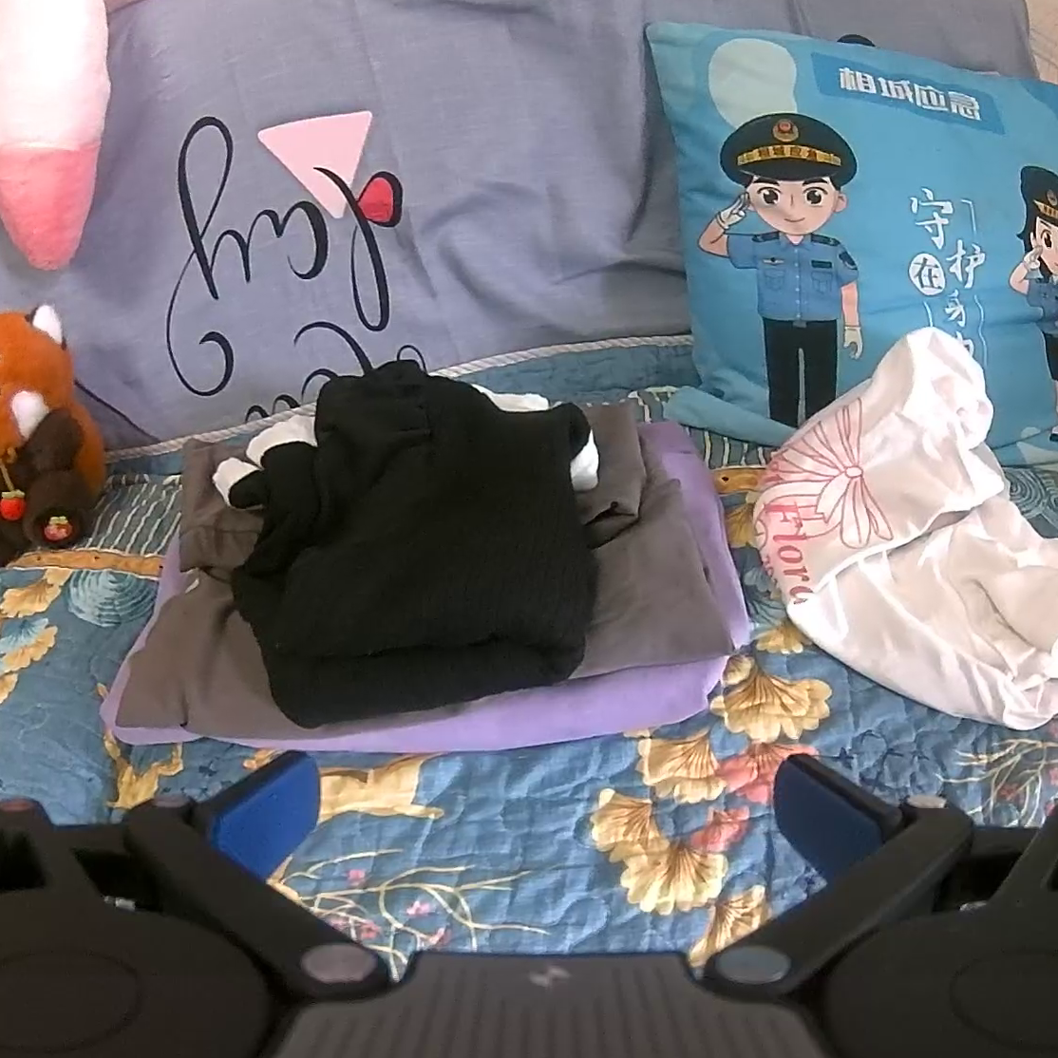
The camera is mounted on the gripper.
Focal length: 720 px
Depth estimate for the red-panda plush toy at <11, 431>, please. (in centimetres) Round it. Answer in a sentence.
The distance from the camera to the red-panda plush toy at <11, 431> is 46 centimetres.
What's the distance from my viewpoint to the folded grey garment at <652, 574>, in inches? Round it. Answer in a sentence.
The depth of the folded grey garment at <652, 574> is 13 inches.
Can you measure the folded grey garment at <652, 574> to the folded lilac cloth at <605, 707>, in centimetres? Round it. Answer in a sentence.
From the folded grey garment at <652, 574> to the folded lilac cloth at <605, 707> it is 7 centimetres.
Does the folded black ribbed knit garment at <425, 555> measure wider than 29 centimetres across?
no
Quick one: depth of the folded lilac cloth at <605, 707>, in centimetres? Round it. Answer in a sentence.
From the lens, the folded lilac cloth at <605, 707> is about 33 centimetres away.
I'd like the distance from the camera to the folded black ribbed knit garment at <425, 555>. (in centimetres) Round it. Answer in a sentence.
The estimated depth of the folded black ribbed knit garment at <425, 555> from the camera is 31 centimetres.
